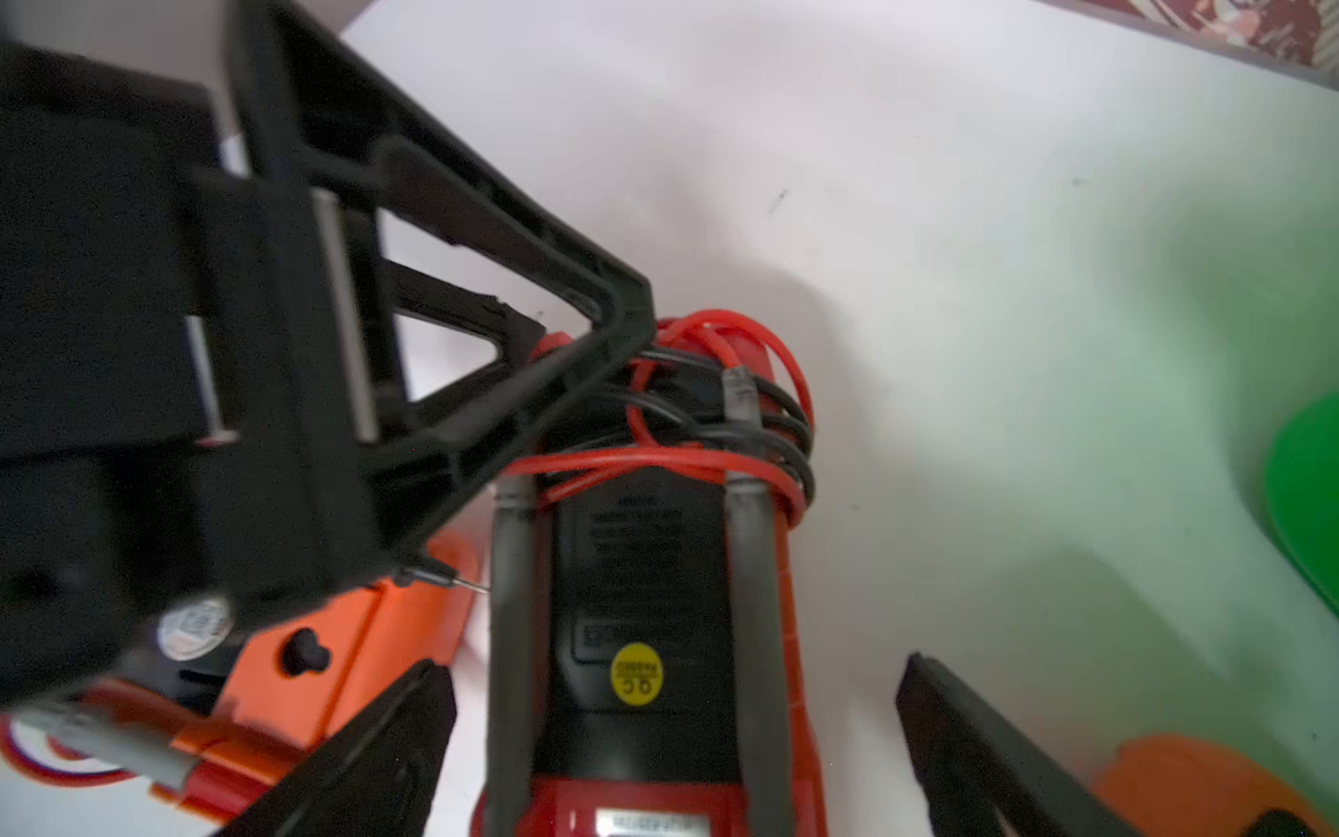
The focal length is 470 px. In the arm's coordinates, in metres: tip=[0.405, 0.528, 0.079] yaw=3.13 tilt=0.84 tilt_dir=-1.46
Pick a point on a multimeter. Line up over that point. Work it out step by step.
Multimeter: pixel (646, 579)
Where the gripper would land: (677, 680)
Error right in the image: about -0.006 m
Error up in the image: about 0.019 m
Image right, in the arm's axes = (cos(yaw), sin(yaw)) = (cos(3.13), sin(3.13)) = (-1.000, 0.012)
Image up, in the arm's axes = (-sin(yaw), cos(yaw)) = (-0.012, -1.000)
Move = error right * image right + error up * image up = -0.006 * (-1.000, 0.012) + 0.019 * (-0.012, -1.000) = (0.006, -0.019) m
New position = tip + move = (0.405, 0.528) + (0.006, -0.019) = (0.411, 0.509) m
Distance to move = sqrt(0.006^2 + (-0.019)^2) = 0.01992 m
Lined up before the move (within 0.02 m)? 0.01992 < 0.02, so yes
